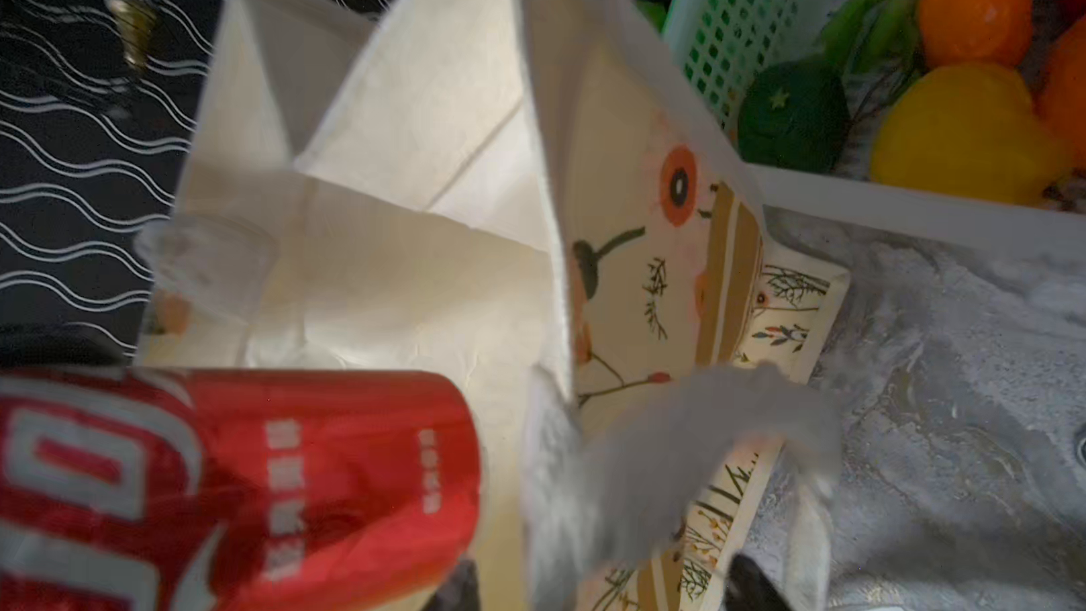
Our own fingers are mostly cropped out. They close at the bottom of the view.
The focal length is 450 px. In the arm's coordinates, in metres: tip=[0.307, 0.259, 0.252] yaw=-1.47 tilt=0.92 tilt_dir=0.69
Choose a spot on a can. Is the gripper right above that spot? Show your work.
Can: at (225, 494)
Where the gripper would land: (598, 583)
Offset right in the picture ≈ -0.061 m
Offset up in the picture ≈ 0.017 m
Picture right, in the arm's axes = (cos(yaw), sin(yaw)) = (cos(-1.47), sin(-1.47)) = (0.101, -0.995)
Picture up, in the arm's axes = (-sin(yaw), cos(yaw)) = (0.995, 0.101)
Move = offset right * picture right + offset up * picture up = -0.061 * (0.101, -0.995) + 0.017 * (0.995, 0.101) = (0.011, 0.062) m
Target = tip + move = (0.307, 0.259) + (0.011, 0.062) = (0.318, 0.321) m
Distance to move = sqrt(0.011^2 + 0.062^2) = 0.063 m
Lined up (within 0.02 m)? 0.063 >= 0.02, so no
